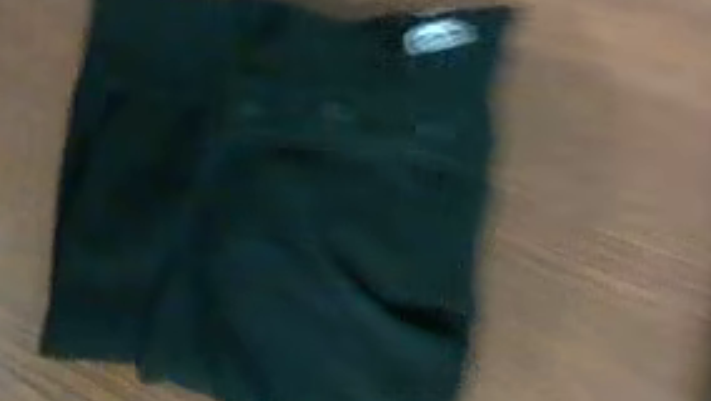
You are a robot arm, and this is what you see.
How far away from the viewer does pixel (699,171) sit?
42.3 cm
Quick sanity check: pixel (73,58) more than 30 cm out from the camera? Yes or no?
yes
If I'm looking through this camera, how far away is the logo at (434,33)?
40.8 cm
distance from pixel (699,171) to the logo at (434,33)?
14.3 cm
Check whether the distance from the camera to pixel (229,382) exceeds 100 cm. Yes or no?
no
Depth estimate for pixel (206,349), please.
39.8 cm
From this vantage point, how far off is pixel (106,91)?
42.8 cm
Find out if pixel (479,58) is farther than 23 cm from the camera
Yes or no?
yes
